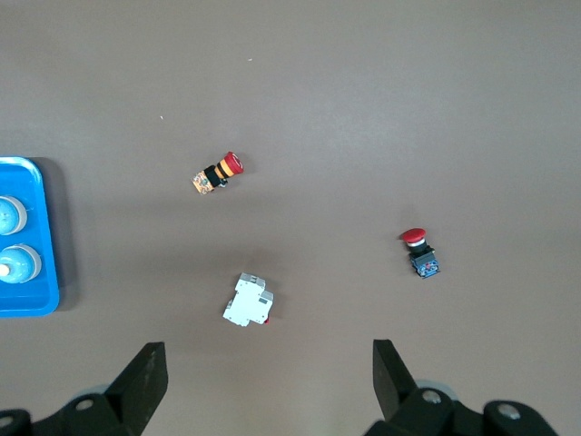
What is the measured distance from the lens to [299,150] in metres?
0.57

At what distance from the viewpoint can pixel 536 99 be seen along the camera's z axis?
0.56 m

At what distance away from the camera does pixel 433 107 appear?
1.837 feet

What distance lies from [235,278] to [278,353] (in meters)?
0.16

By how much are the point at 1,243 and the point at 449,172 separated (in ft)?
2.49

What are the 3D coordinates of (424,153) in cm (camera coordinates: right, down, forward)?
(21.6, -10.7, 57.3)

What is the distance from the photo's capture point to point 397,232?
23.45 inches

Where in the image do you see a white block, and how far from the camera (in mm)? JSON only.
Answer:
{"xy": [247, 301], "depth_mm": 578}

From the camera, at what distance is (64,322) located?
2.033 ft

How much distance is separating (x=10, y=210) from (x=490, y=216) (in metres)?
0.78

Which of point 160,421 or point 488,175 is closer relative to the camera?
point 488,175

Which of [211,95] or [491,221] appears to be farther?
[491,221]

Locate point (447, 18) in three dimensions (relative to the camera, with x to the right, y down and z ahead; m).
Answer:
(0.238, -0.310, 0.537)

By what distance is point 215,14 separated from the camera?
0.53 m

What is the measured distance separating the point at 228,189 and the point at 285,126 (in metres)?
0.14

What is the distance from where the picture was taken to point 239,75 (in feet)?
1.80

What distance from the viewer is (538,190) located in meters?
0.58
